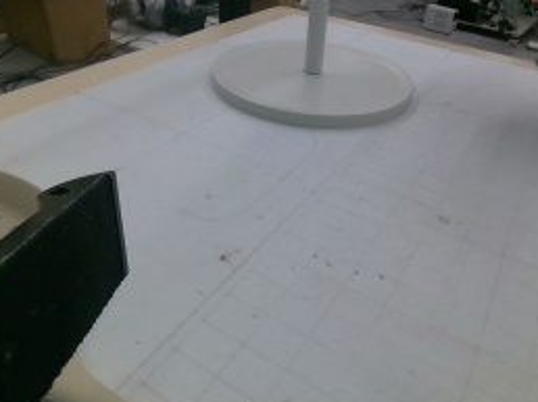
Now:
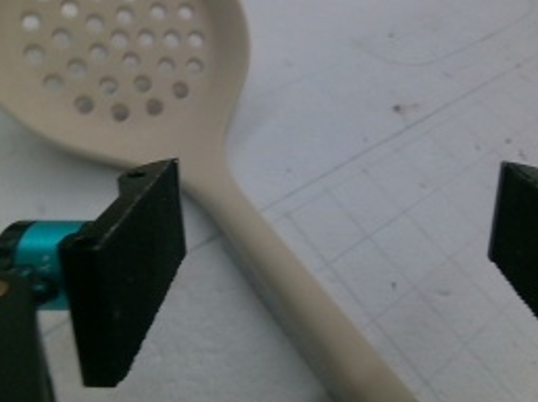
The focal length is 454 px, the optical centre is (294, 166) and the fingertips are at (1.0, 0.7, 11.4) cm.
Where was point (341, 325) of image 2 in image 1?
out of view
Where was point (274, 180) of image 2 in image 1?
[126, 355]
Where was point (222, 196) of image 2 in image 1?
[79, 392]
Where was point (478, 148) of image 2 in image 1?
[293, 270]
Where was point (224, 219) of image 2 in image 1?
out of view
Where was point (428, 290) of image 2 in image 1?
out of view
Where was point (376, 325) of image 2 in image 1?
out of view
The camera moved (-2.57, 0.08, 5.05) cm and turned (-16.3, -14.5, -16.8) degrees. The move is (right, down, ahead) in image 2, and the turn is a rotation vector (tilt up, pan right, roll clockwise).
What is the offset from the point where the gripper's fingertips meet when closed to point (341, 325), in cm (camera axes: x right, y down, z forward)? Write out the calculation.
In image 1: out of view, so can't triangulate
Depth by eye: about 14.5 cm
Right of the camera = (x - centre x) * depth / focal length = (341 - 294) * 14.5 / 454 = 1.5 cm
Down from the camera = (y - centre y) * depth / focal length = (325 - 166) * 14.5 / 454 = 5.1 cm
From the fingertips = (right, down, depth) - fingertips = (1.5, 5.1, 14.5) - (1.0, 0.7, 11.4) = (0.5, 4.4, 3.1) cm
If I closed now, would that point be between the fingertips? no
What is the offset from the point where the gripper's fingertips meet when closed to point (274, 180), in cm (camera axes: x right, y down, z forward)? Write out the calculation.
In image 1: (126, 355)
Lens distortion: small
Without the rotation = (126, 355) rotated by (16.3, 14.5, 16.8) degrees = (229, 177)
Shift in x = 229 - 274 = -45 px
Pixels from centre = 229 - 294 = -65 px
Depth = (focal length * move right - pixels from centre * move ahead) / shift = (454 * (-2.57) - (-65) * 5.05) / (-45) = (-1166.78 - (-328.25)) / (-45) = -838.53 / (-45) = 18.6 cm
Right of the camera = (x - centre x) * depth / focal length = (274 - 294) * 18.6 / 454 = -0.8 cm
Down from the camera = (y - centre y) * depth / focal length = (180 - 166) * 18.6 / 454 = 0.6 cm
From the fingertips = (right, down, depth) - fingertips = (-0.8, 0.6, 18.6) - (1.0, 0.7, 11.4) = (-1.8, -0.1, 7.2) cm
If I closed now, would that point be between the fingertips? no
